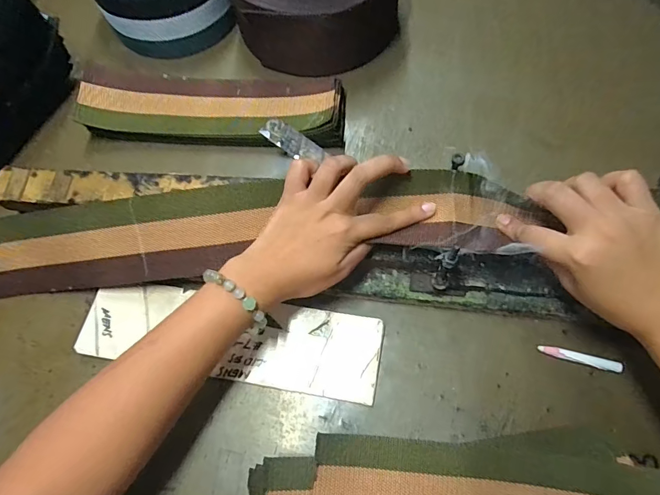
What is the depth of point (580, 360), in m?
0.353
